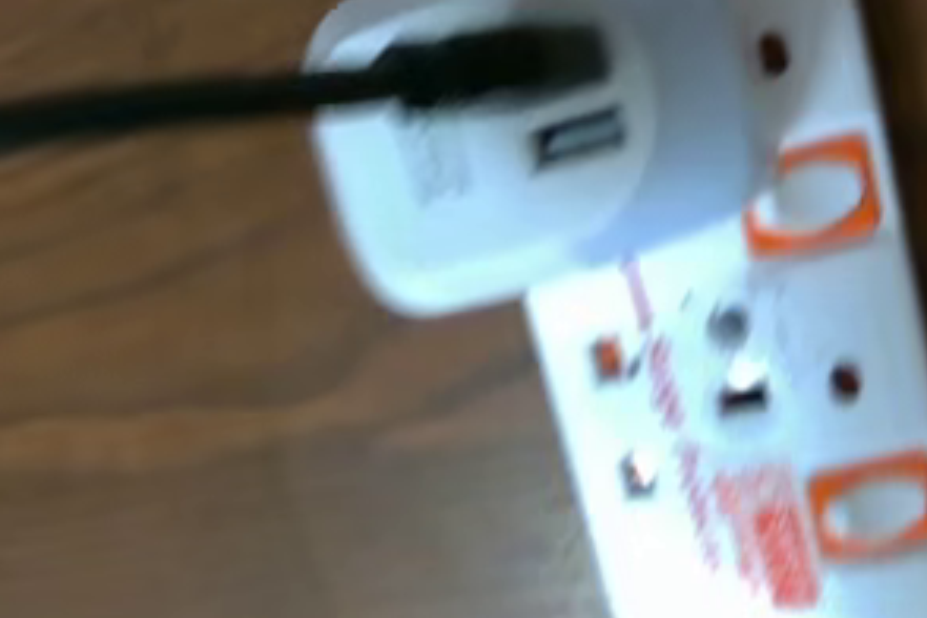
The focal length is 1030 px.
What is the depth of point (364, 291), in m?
0.23
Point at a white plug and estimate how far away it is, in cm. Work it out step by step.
Location: (493, 200)
Endpoints: (324, 176), (740, 48)
Apparent size = sqrt((740 - 324)^2 + (176 - 48)^2) = 435 px
Physical size: about 6.5 cm
Depth = focal length * physical size / apparent size = 1030 * 6.5 / 435 = 15.4 cm
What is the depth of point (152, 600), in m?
0.28
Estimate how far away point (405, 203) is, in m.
0.15
